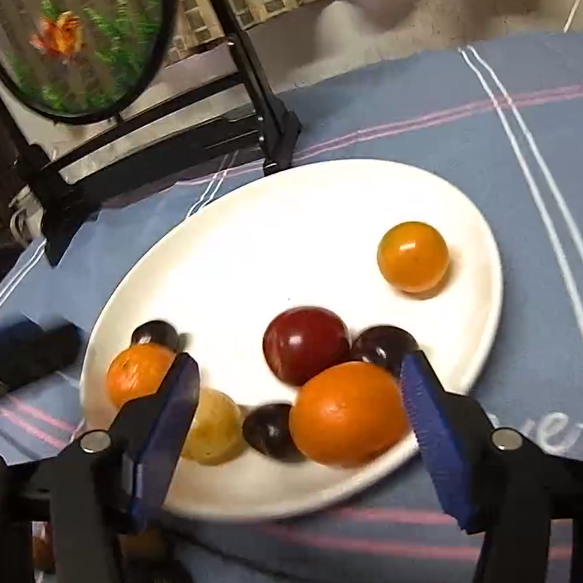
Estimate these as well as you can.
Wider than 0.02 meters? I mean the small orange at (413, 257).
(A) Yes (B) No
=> (A)
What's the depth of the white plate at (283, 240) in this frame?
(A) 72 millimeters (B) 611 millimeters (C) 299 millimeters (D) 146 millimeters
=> (C)
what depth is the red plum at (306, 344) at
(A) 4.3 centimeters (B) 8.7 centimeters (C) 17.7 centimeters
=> (C)
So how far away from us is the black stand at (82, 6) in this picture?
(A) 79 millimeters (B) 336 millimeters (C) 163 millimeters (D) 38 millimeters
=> (B)
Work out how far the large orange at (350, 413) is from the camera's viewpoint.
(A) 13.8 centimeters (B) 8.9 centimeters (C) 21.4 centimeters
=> (A)
